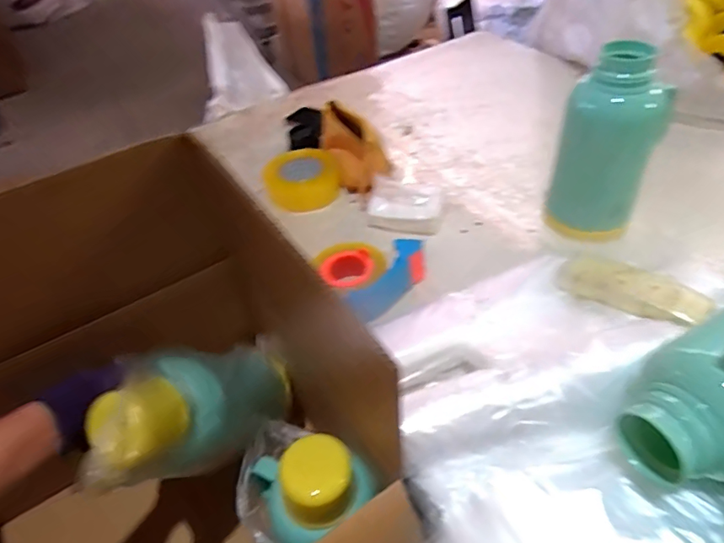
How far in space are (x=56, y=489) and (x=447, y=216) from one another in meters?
0.763

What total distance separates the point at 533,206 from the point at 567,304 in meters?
0.286

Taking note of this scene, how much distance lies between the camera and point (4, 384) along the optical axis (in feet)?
2.153

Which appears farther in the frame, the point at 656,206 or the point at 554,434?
the point at 656,206

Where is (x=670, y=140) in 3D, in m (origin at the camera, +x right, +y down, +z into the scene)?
(0.532, -0.226, 0.839)

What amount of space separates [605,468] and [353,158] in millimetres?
641

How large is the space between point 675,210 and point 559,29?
0.685m

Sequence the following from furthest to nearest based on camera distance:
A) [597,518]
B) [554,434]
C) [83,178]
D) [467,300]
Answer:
1. [467,300]
2. [83,178]
3. [554,434]
4. [597,518]

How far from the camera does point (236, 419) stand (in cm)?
61.1

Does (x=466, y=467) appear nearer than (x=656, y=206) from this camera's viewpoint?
Yes

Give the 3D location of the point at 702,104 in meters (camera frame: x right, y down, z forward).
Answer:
(0.649, -0.319, 0.928)

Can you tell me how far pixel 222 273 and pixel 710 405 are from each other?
61.4cm

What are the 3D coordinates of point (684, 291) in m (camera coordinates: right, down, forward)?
(0.383, 0.023, 0.574)

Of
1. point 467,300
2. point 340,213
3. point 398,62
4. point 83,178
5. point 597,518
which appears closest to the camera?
point 597,518

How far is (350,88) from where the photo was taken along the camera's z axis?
1.267 metres

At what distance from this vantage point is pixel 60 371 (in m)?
0.681

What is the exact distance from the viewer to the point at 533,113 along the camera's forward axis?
1062 mm

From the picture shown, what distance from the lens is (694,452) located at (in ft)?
1.304

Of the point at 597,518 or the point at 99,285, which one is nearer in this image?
the point at 597,518

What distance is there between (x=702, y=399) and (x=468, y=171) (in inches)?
24.60

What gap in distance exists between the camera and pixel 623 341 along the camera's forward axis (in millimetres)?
515

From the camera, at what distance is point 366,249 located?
72.2 centimetres

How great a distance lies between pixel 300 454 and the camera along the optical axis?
1.745 feet
